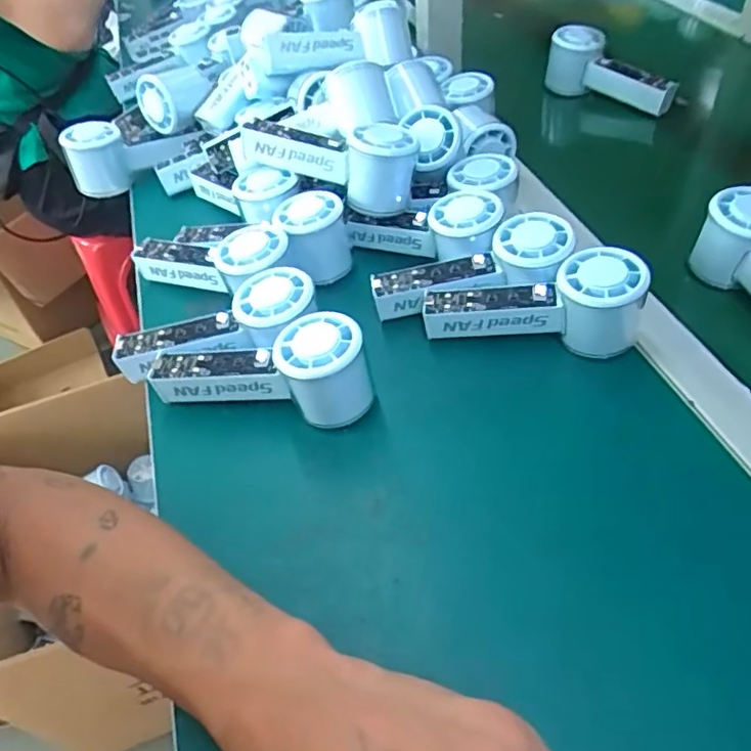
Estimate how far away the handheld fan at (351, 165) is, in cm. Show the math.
Opposite edges: (244, 153), (418, 157)
Physical size ≈ 14.6 cm
Size in pixels = √((418 − 244)² + (157 − 153)²) = 174 px
Focal length ≈ 610 px
Depth = focal length × physical size / size in pixels = 610 × 14.6 / 174 = 51.2 cm
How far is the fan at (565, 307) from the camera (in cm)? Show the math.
Opposite edges: (423, 301), (646, 301)
Physical size ≈ 15.7 cm
Size in pixels = 646 − 423 = 223 px
Depth = focal length × physical size / size in pixels = 610 × 15.7 / 223 = 42.9 cm
